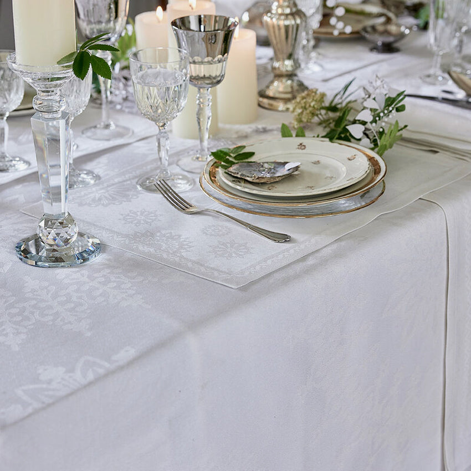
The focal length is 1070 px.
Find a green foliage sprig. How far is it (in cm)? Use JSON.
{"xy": [349, 118], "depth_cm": 171.4}
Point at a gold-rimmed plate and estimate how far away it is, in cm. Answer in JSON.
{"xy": [304, 204], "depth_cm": 134.7}
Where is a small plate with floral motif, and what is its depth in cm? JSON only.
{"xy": [312, 168], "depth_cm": 145.6}
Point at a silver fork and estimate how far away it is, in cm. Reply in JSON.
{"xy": [195, 209], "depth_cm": 138.9}
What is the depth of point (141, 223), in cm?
137.0
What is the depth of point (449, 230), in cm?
141.6
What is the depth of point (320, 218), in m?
1.375
